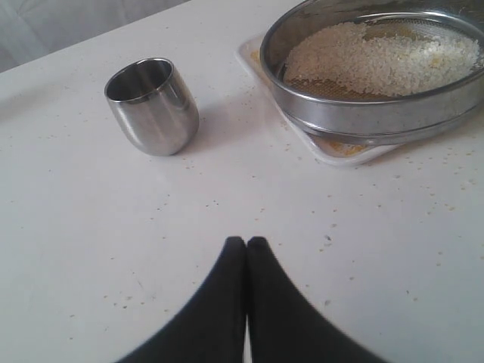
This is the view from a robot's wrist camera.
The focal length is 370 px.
Q1. Sweeping your eyes across the image from left to right, which do you reach first, the cup located at (150, 106) or the sieve located at (363, 114)?
A) the cup
B) the sieve
A1. A

Q2. Reading the image from its right edge, does the cup located at (150, 106) come later than the sieve located at (363, 114)?
A) yes
B) no
A2. A

